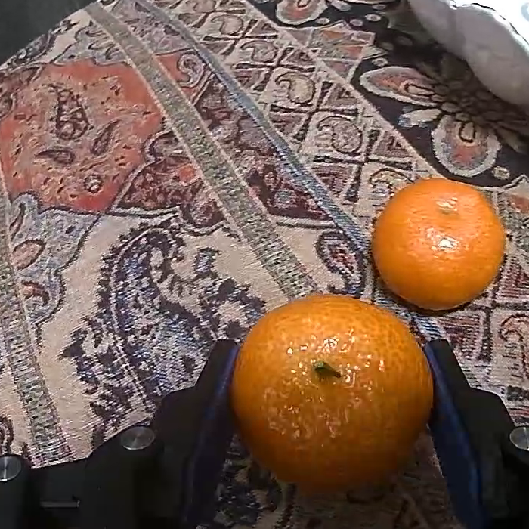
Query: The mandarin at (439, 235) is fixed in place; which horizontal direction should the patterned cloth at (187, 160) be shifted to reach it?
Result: Right.
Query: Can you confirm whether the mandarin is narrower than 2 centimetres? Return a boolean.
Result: False
